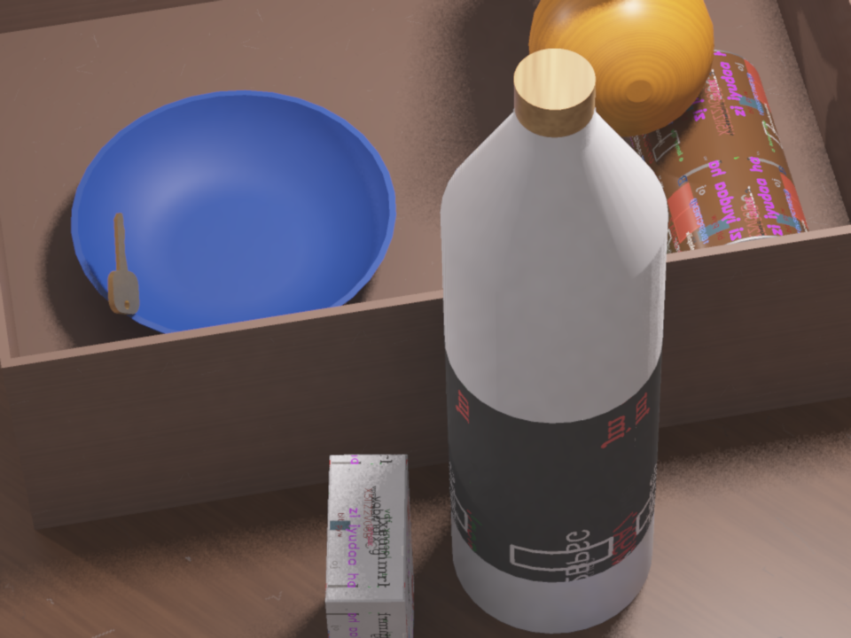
By how much does the camera's distance to the key located at (121, 277) exceed its distance to the bottle located at (553, 356)? (Unit: feet) Answer in JSON.
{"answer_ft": 0.7}

Estimate, in the real 3D scene, the distance from the box located at (369, 548) to the spot at (452, 480). (Unit: feet) Answer in JSON.
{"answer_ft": 0.2}

The bowl located at (236, 210) — depth? (Unit: feet) Answer in JSON.
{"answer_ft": 5.4}

How far away from the viewer does the box located at (369, 548) sit? (Unit: feet) Answer in JSON.
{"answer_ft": 4.7}

What is the distance between the spot at (711, 618) and the bowl located at (236, 210), measured point to point? (Unit: feet) Answer in JSON.
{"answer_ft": 1.0}

Work out how far the spot at (730, 182) is from the camera's viewpoint. (Unit: feet) Answer in JSON.
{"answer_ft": 5.2}

From where this photo was taken, how far away is the spot at (452, 480)? (Unit: feet) Answer in JSON.
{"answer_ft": 4.9}

